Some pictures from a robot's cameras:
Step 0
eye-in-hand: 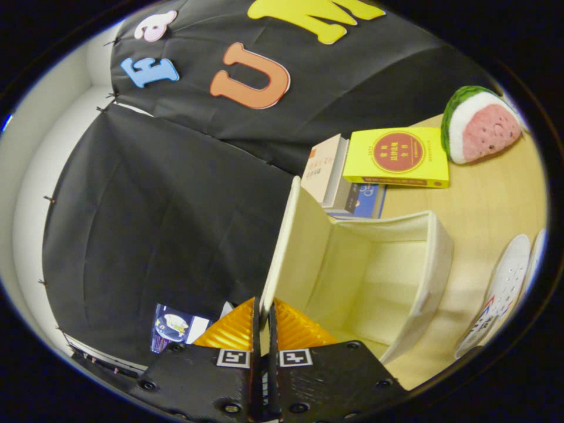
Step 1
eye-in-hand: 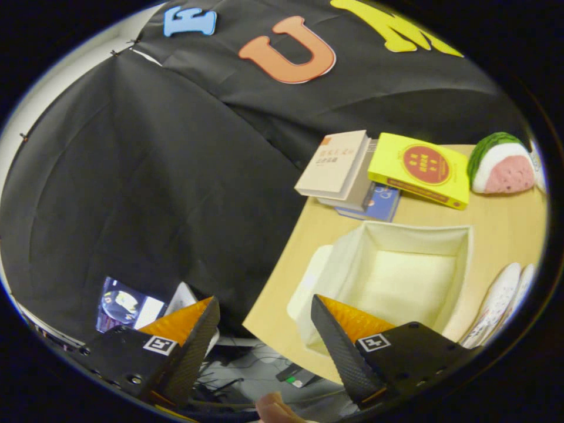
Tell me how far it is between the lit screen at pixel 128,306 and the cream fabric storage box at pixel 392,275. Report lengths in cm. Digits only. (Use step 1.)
93.8
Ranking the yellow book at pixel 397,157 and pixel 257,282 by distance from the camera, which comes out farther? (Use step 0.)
pixel 257,282
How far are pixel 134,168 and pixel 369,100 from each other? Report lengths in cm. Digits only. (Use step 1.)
92.1
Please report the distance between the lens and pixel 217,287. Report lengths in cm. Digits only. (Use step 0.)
90.5
